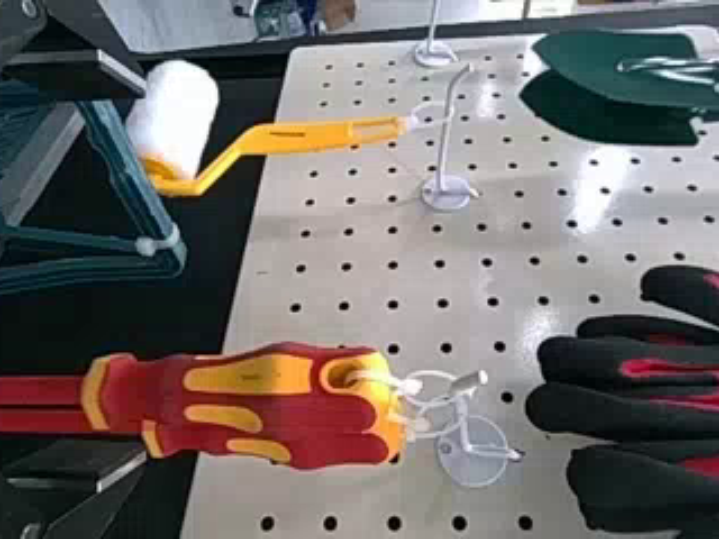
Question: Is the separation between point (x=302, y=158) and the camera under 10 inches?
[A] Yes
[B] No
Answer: [B]

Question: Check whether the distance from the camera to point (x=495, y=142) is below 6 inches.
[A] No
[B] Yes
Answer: [A]

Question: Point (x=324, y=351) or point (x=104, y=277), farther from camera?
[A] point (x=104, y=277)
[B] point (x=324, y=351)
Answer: [A]

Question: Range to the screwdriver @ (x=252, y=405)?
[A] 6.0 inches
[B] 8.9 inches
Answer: [A]

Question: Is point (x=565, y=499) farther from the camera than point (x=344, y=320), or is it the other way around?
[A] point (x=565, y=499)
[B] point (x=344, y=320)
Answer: [B]

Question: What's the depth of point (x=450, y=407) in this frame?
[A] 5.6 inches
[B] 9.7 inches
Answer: [B]

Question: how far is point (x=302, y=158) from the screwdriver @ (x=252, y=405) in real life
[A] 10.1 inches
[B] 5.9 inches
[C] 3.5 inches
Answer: [A]

